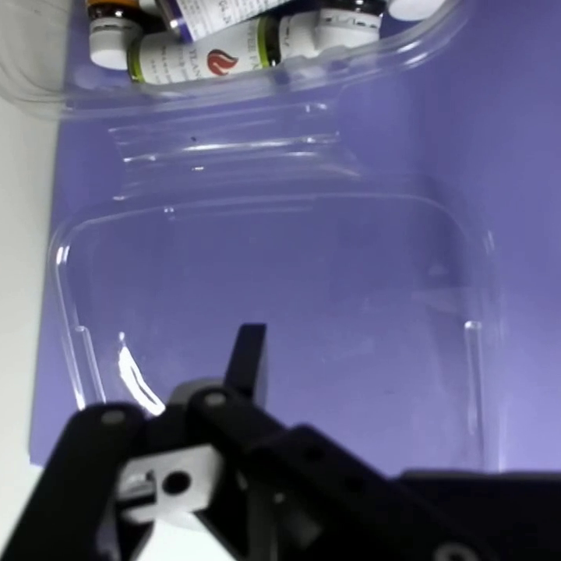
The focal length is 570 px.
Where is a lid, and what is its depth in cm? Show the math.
Location: (346, 28)
Edges: (316, 27), (379, 36)
Apparent size = sqrt((379 - 316)^2 + (36 - 27)^2) = 64 px
Real size: about 2.2 cm
Distance = focal length * real size / apparent size = 570 * 2.2 / 64 = 19.6 cm
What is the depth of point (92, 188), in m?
0.266
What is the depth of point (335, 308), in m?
0.233
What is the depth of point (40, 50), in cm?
26.9
